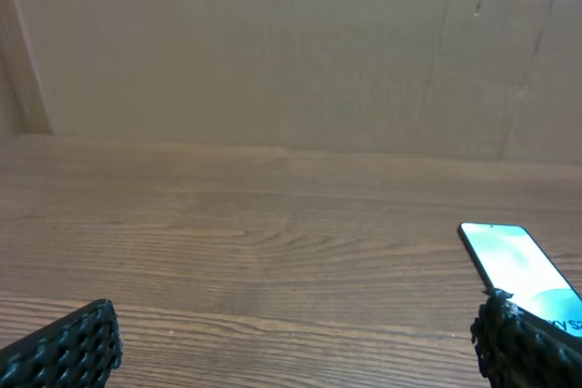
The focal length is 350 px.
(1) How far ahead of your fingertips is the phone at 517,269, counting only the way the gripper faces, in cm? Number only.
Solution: 20.8
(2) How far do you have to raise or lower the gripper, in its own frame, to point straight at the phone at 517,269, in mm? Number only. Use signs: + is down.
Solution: 148
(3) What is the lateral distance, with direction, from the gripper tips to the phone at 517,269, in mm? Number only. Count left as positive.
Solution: -230
